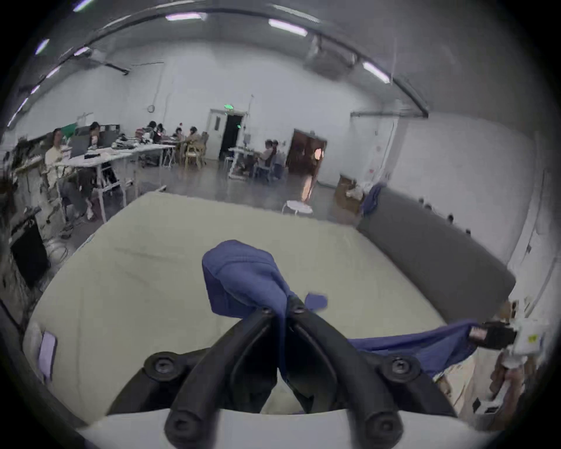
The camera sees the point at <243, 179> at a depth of 14.2 feet.
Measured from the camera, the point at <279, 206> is 10.6 feet away.
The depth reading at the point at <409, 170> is 18.5 feet.
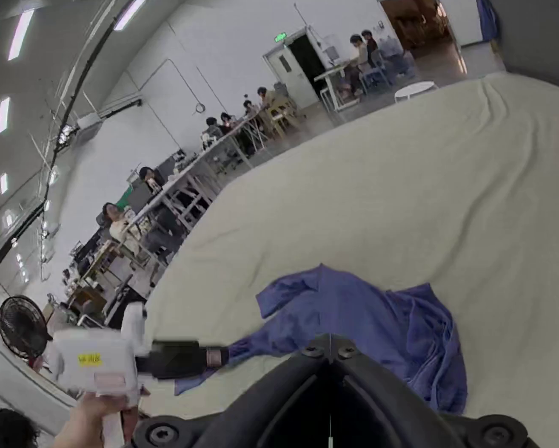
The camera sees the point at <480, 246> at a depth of 1.0 feet.
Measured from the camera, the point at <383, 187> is 1.9 feet away.
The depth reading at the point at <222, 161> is 18.6 feet.
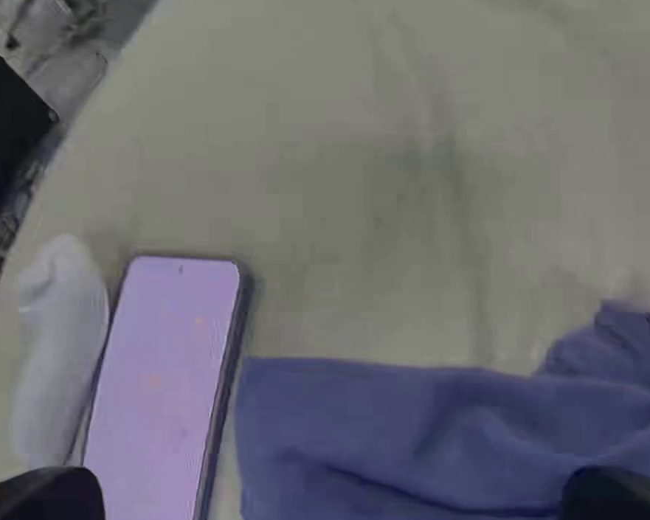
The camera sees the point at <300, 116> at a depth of 0.8 feet.
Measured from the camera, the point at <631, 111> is 0.6 feet away.
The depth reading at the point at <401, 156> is 0.7 feet.
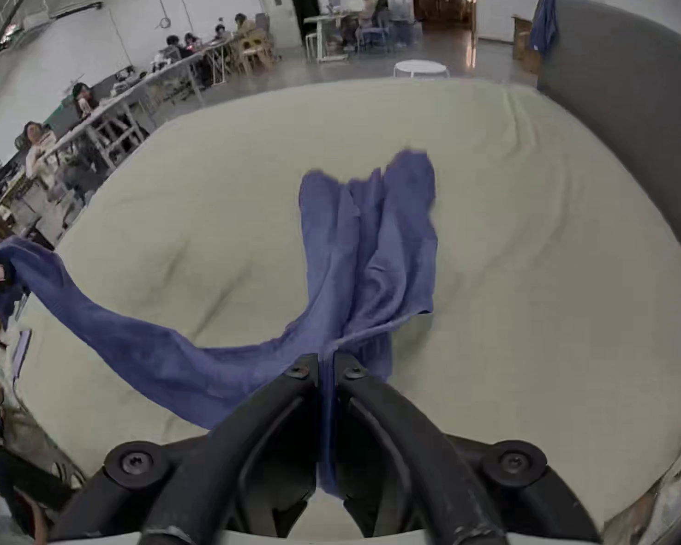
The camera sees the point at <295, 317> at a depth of 1.2 feet.
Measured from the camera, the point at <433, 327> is 1.1 feet away.
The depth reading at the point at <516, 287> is 1.1 feet.
